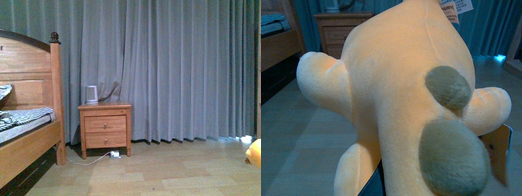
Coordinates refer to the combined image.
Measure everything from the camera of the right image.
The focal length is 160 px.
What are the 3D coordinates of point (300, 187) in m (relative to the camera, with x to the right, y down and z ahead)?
(-0.356, 0.342, 0.628)

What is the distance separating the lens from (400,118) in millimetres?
65

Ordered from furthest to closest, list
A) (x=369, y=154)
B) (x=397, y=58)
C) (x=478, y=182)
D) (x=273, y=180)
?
(x=273, y=180), (x=369, y=154), (x=397, y=58), (x=478, y=182)

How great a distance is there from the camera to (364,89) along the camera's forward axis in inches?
3.65

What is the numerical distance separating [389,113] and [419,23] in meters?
0.07

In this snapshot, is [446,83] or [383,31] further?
[383,31]

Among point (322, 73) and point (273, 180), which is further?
point (273, 180)

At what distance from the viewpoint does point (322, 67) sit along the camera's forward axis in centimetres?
11.0

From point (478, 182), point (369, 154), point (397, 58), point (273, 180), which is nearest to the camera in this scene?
point (478, 182)

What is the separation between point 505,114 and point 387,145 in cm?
10.9

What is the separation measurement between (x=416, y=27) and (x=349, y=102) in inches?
2.49

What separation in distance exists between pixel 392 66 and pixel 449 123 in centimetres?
3.7

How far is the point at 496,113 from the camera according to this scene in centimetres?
12.3

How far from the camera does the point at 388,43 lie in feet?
0.30

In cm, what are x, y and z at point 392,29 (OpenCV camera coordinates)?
(0.1, -4.2, 9.7)

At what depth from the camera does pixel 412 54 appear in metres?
0.08

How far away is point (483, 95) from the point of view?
0.12m

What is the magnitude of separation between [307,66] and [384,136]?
7.8cm

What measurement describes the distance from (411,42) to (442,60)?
0.066 ft

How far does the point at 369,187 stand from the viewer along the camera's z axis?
0.07 meters

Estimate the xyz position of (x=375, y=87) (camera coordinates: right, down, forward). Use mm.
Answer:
(-8, -6, 83)

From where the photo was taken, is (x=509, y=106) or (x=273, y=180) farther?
(x=273, y=180)

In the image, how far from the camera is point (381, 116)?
0.07 meters
